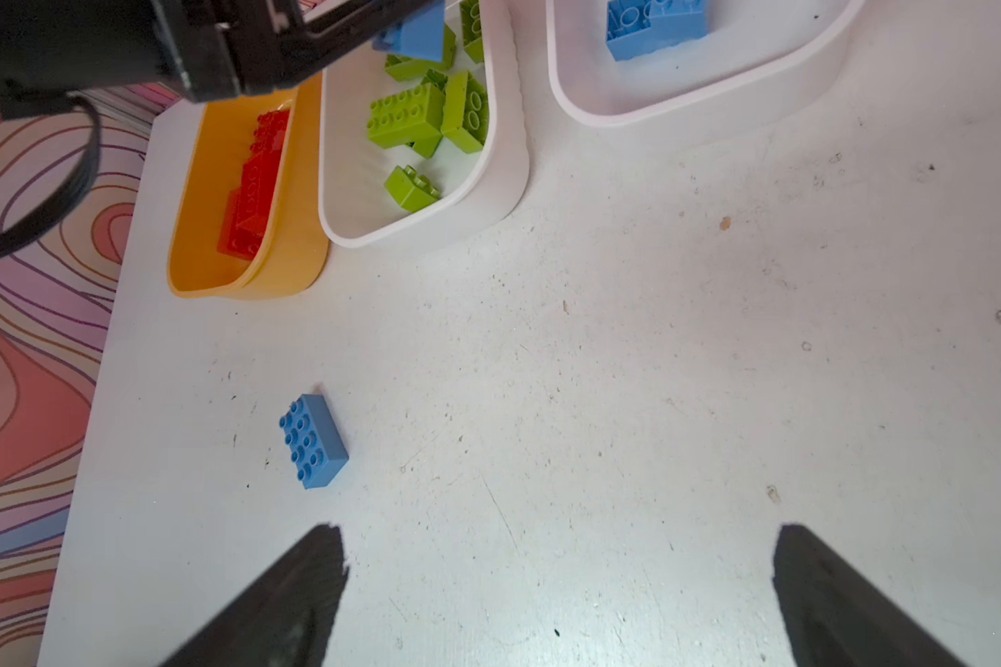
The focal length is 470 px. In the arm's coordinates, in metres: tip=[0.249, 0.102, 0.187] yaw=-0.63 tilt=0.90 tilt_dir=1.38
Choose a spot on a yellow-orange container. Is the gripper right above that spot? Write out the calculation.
Yellow-orange container: at (286, 262)
Where the gripper would land: (709, 485)
Error right in the image ≈ -0.325 m
Error up in the image ≈ 0.160 m
Image right, in the arm's axes = (cos(yaw), sin(yaw)) = (cos(-0.63), sin(-0.63)) = (0.808, -0.589)
Image up, in the arm's axes = (-sin(yaw), cos(yaw)) = (0.589, 0.808)
Move = error right × image right + error up × image up = -0.325 × (0.808, -0.589) + 0.160 × (0.589, 0.808) = (-0.168, 0.321) m
New position = tip + move = (0.249, 0.102) + (-0.168, 0.321) = (0.081, 0.423) m
Distance to move = √((-0.168)² + 0.321²) = 0.362 m
Lined up (within 0.02 m)? 0.362 ≥ 0.02, so no
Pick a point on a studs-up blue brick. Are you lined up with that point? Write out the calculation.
Studs-up blue brick: at (319, 455)
Where the gripper would land: (709, 485)
Error right in the image ≈ -0.279 m
Error up in the image ≈ 0.014 m
Image right, in the arm's axes = (cos(yaw), sin(yaw)) = (cos(-0.63), sin(-0.63)) = (0.808, -0.589)
Image up, in the arm's axes = (-sin(yaw), cos(yaw)) = (0.589, 0.808)
Move = error right × image right + error up × image up = -0.279 × (0.808, -0.589) + 0.014 × (0.589, 0.808) = (-0.217, 0.176) m
New position = tip + move = (0.249, 0.102) + (-0.217, 0.176) = (0.032, 0.278) m
Distance to move = √((-0.217)² + 0.176²) = 0.279 m
Lined up (within 0.02 m)? 0.279 ≥ 0.02, so no
